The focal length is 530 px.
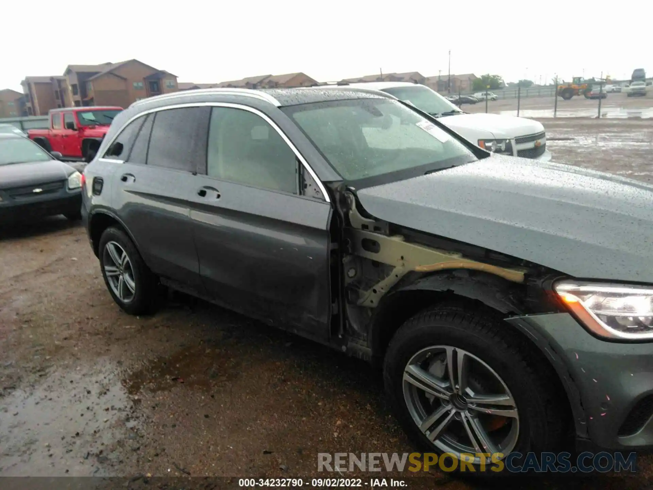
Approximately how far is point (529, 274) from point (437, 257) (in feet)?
1.44

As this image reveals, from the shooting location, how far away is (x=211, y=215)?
11.3ft

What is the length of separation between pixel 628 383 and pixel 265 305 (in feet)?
6.54

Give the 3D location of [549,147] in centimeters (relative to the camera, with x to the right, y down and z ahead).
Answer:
(587, -257, 1395)

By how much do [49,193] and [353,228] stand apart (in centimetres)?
662

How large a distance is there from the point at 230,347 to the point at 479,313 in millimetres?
2210

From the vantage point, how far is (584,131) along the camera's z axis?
17.7 meters

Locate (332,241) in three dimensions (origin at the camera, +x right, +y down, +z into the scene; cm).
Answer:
(3, -2, 276)

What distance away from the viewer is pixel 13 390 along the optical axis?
358 centimetres

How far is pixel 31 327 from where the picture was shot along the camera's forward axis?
453 cm

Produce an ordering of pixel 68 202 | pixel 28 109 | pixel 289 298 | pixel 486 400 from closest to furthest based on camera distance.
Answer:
1. pixel 486 400
2. pixel 289 298
3. pixel 68 202
4. pixel 28 109

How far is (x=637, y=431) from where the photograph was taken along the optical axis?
204 centimetres

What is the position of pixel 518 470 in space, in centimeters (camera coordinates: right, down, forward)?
(82, 96, 226)

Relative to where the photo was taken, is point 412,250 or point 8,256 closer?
point 412,250

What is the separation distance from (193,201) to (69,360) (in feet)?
5.19

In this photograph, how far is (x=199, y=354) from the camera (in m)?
3.88

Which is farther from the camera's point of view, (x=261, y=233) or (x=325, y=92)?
(x=325, y=92)

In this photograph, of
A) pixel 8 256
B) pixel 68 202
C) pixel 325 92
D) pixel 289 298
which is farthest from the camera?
pixel 68 202

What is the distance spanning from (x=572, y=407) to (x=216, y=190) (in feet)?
7.72

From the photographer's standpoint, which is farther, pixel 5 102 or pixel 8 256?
pixel 5 102

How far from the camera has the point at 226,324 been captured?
436 cm

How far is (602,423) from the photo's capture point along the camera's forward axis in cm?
200

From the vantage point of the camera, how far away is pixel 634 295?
2.00m
